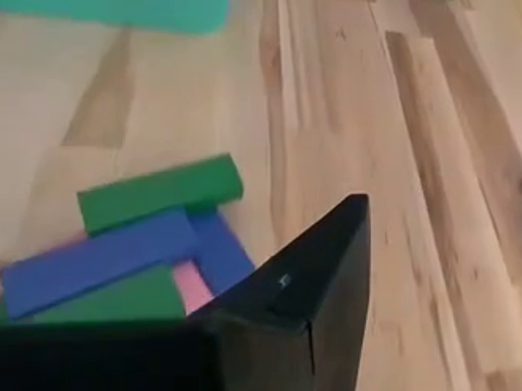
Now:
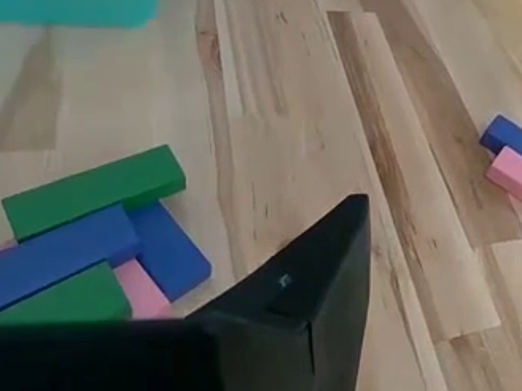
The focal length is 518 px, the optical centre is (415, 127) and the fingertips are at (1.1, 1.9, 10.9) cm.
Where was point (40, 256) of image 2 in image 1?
[108, 251]
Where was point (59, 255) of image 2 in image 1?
[125, 251]
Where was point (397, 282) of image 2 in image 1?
[436, 310]
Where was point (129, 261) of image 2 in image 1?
[186, 263]
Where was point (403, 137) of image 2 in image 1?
[451, 163]
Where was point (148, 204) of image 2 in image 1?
[208, 209]
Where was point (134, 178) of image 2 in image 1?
[196, 183]
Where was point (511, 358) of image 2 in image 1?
out of view
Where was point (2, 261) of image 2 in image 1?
[74, 252]
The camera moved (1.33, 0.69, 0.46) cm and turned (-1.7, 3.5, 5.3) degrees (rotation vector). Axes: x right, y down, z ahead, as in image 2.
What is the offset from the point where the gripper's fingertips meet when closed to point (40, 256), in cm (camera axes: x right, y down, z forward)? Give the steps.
Match in image 1: (108, 251)
Lens distortion: small
Without the rotation = (108, 251) rotated by (1.7, -3.5, -5.3) degrees = (79, 269)
Disparity in x = 79 - 40 = 39 px
Pixels from centre = 79 - 415 = -336 px
Depth = (focal length * move right - pixels from centre * move ahead) / disparity = (518 * 1.33 - (-336) * 0.46) / 39 = (688.94 - (-154.56)) / 39 = 843.5 / 39 = 21.6 cm
Right of the camera ≈ -15.8 cm
Down from the camera ≈ 5.5 cm
From the fingertips = (right, down, depth) - fingertips = (-15.8, 5.5, 21.6) - (1.1, 1.9, 10.9) = (-16.9, 3.6, 10.7) cm
Would closing now pinch that exact spot? no
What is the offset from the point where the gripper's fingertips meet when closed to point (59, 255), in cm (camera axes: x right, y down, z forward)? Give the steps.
Match in image 1: (125, 251)
Lens distortion: small
Without the rotation = (125, 251) rotated by (1.7, -3.5, -5.3) degrees = (97, 267)
Disparity in x = 97 - 59 = 38 px
Pixels from centre = 97 - 415 = -318 px
Depth = (focal length * move right - pixels from centre * move ahead) / disparity = (518 * 1.33 - (-318) * 0.46) / 38 = (688.94 - (-146.28)) / 38 = 835.22 / 38 = 22.0 cm
Right of the camera ≈ -15.3 cm
Down from the camera ≈ 5.5 cm
From the fingertips = (right, down, depth) - fingertips = (-15.3, 5.5, 22.0) - (1.1, 1.9, 10.9) = (-16.4, 3.6, 11.1) cm
Would closing now pinch that exact spot? no
